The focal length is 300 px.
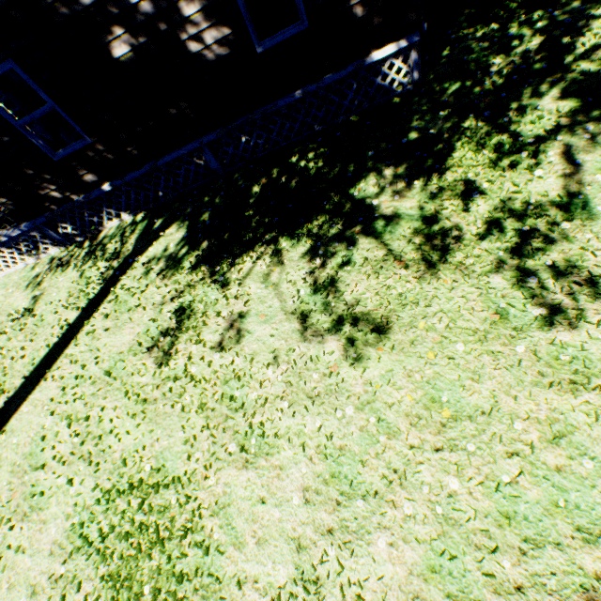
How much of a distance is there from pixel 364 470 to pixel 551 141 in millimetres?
5825

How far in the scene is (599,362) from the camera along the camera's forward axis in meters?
3.31

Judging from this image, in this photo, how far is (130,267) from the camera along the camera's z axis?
715cm

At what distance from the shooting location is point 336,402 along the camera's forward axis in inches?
159

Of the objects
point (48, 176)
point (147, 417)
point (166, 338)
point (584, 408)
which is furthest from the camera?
point (48, 176)

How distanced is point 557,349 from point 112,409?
263 inches

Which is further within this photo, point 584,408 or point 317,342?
point 317,342

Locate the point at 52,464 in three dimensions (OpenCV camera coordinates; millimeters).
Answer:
(-4265, 2814, 5160)

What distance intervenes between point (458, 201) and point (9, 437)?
9.31 metres

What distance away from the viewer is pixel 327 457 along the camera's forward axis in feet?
12.3

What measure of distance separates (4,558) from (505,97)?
11.6 meters

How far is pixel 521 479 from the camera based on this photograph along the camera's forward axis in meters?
3.06

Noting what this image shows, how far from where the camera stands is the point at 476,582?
2.82m

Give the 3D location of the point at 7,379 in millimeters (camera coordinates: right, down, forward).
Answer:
(-6546, 1770, 6703)

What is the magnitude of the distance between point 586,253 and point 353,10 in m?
5.62

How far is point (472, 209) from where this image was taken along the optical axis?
4.77 metres

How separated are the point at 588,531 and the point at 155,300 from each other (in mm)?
7007

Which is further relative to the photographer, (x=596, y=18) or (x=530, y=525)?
(x=596, y=18)

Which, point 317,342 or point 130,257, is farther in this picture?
point 130,257

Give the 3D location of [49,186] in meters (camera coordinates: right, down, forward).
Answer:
(-5.98, -2.72, 7.15)

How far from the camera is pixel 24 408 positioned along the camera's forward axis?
19.9 ft

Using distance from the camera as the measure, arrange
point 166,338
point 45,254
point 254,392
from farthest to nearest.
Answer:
point 45,254 → point 166,338 → point 254,392

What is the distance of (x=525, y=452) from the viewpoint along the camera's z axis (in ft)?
10.3
